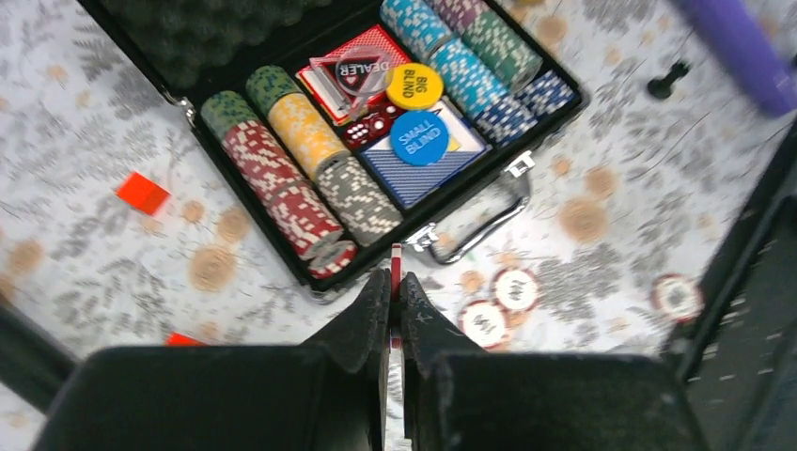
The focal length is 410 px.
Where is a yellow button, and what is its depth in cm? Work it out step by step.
Position in the image: (416, 82)
Edge pixels: (388, 86), (443, 86)
Span in the image = 443 − 388 = 55 px
Physical span ≈ 4.8 cm
Depth = focal length × physical span / span in the image = 410 × 4.8 / 55 = 35.8 cm
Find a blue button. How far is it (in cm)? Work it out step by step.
Position in the image: (419, 132)
Edge pixels: (390, 138), (448, 138)
Span in the image = 448 − 390 = 58 px
Physical span ≈ 4.9 cm
Depth = focal length × physical span / span in the image = 410 × 4.9 / 58 = 34.6 cm
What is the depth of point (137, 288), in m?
0.337
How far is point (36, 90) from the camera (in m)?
0.386
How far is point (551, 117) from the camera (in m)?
0.338
